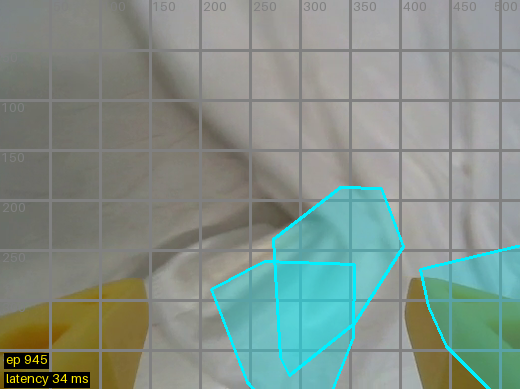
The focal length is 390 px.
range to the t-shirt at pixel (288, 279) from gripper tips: 0.124 meters.
